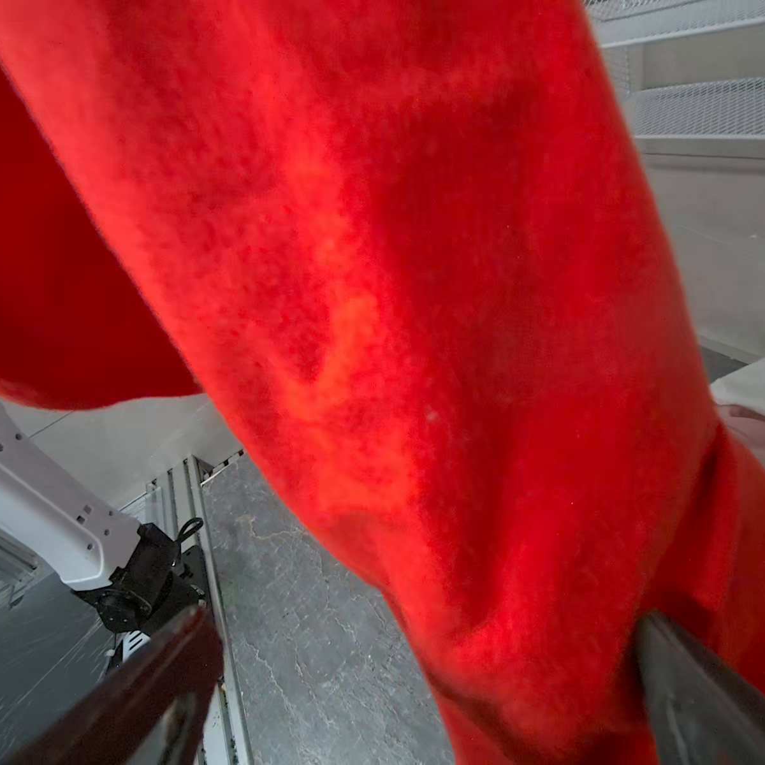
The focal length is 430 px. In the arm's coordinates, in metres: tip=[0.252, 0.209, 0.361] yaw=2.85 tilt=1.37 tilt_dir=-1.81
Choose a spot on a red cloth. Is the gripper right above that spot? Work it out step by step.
Red cloth: pixel (360, 184)
Going straight down, the gripper lands at: (422, 626)
Error right in the image ≈ 0.013 m, ignoring height (the point only appears left of the landing spot because of the viewpoint)
Error up in the image ≈ 0.019 m
Image right, in the arm's axes = (cos(yaw), sin(yaw)) = (cos(2.85), sin(2.85)) = (-0.958, 0.287)
Image up, in the arm's axes = (-sin(yaw), cos(yaw)) = (-0.287, -0.958)
Move = error right * image right + error up * image up = 0.013 * (-0.958, 0.287) + 0.019 * (-0.287, -0.958) = (-0.018, -0.014) m
Goal = tip + move = (0.252, 0.209) + (-0.018, -0.014) = (0.234, 0.195) m
Distance to move = sqrt((-0.018)^2 + (-0.014)^2) = 0.023 m
Lined up (within 0.02 m)? 0.023 >= 0.02, so no
